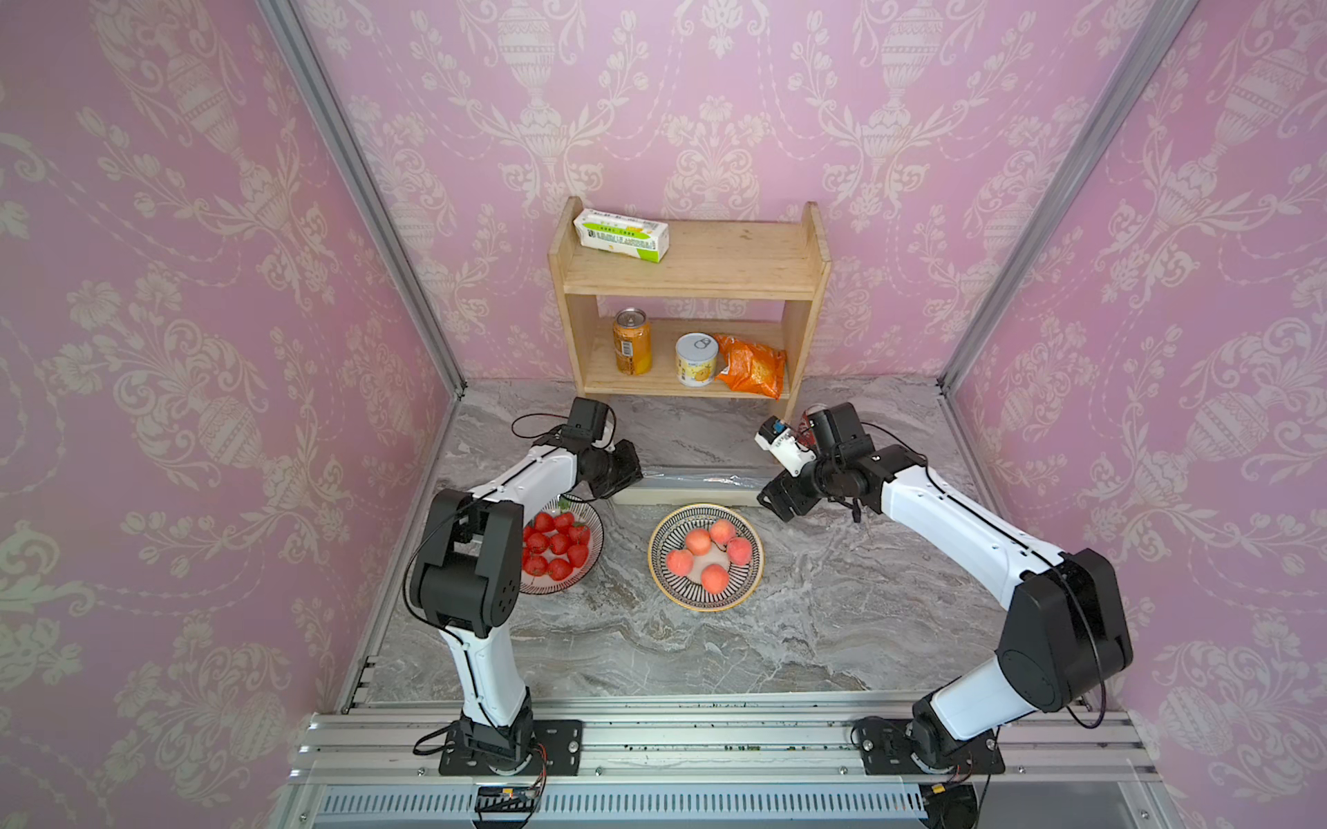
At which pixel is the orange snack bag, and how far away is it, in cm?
(761, 369), 88.6 cm
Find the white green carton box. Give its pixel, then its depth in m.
(616, 232), 0.781 m
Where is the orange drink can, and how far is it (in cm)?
(632, 328), 86.6 cm
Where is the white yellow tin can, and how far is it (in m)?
(695, 352), 0.903 m
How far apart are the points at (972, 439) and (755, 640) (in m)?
0.717
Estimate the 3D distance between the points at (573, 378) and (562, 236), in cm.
24.7
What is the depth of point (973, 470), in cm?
109.6
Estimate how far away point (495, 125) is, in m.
0.831
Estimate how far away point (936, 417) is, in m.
1.162
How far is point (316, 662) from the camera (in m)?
0.795
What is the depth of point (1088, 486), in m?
0.849
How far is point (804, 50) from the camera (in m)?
0.747
